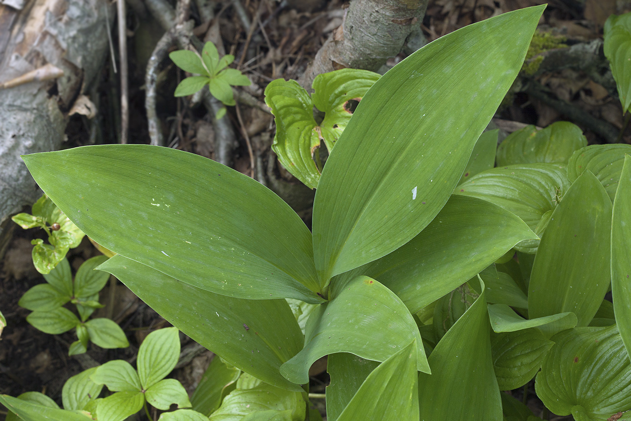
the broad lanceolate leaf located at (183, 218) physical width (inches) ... 2.4
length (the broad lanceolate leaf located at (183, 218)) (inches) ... 6.4
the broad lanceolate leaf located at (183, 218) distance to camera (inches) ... 8.8
